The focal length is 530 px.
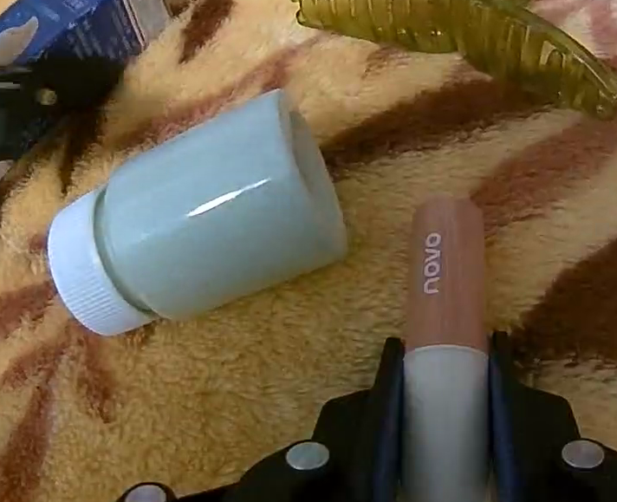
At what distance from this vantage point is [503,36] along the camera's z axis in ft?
0.445

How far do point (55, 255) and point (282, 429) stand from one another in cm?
6.9

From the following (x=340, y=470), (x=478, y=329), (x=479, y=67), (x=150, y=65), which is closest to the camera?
(x=340, y=470)

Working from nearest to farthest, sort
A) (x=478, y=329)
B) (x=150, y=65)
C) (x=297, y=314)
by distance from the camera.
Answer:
(x=478, y=329), (x=297, y=314), (x=150, y=65)

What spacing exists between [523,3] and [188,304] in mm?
132

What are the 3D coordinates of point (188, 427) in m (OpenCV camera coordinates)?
(-0.029, 0.040, 0.117)

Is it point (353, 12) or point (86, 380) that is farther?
point (353, 12)

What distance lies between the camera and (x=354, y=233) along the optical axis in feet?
0.439

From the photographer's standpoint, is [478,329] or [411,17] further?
[411,17]

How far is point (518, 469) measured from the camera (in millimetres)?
73

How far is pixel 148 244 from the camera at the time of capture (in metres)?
0.116

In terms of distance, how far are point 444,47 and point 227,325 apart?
10.3cm

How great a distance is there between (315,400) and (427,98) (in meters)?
0.090

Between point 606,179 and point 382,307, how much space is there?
67 millimetres

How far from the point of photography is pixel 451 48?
0.497 feet

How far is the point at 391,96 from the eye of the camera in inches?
5.96

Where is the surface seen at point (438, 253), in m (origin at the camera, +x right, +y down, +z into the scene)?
(0.029, 0.001, 0.116)

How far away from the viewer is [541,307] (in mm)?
113

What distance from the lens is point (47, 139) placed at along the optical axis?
18.1cm

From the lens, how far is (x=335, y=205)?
0.122 meters

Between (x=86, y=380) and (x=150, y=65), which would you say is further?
(x=150, y=65)

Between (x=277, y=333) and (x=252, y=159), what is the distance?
0.138 ft

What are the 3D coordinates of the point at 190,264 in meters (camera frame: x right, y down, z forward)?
(-0.026, 0.003, 0.116)
